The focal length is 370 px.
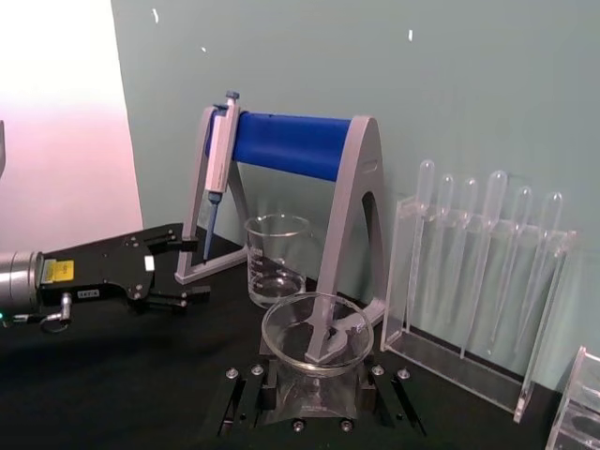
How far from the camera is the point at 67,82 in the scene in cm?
87.7

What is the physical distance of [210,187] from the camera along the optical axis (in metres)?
0.506

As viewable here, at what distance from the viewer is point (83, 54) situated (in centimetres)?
88.4

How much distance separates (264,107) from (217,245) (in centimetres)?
29.1

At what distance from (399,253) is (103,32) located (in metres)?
0.916

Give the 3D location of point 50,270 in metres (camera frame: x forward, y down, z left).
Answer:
(0.334, 0.041, 0.226)

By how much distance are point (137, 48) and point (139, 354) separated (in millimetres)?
743

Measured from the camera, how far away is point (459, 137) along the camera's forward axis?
15.68 inches

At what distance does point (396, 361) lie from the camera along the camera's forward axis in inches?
16.79

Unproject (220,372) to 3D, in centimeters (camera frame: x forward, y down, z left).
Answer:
(40.5, 16.2, 8.4)

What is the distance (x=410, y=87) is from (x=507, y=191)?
0.167m

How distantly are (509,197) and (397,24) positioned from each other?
0.764 ft

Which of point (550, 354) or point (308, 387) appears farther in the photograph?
point (550, 354)

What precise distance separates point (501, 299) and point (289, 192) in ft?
1.137

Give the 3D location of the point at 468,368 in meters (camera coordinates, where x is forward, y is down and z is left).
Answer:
(0.412, 0.162, -0.192)

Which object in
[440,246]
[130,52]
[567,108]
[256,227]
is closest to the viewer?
[567,108]

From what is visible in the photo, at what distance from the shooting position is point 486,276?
407 mm

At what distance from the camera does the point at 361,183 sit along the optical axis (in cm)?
39.0

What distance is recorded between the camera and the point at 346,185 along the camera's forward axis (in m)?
0.384

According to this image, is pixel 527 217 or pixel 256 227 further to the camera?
pixel 256 227

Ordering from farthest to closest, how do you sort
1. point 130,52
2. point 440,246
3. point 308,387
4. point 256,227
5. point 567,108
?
point 130,52, point 256,227, point 440,246, point 567,108, point 308,387

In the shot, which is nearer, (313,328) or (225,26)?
(313,328)

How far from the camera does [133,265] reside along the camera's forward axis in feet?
1.188
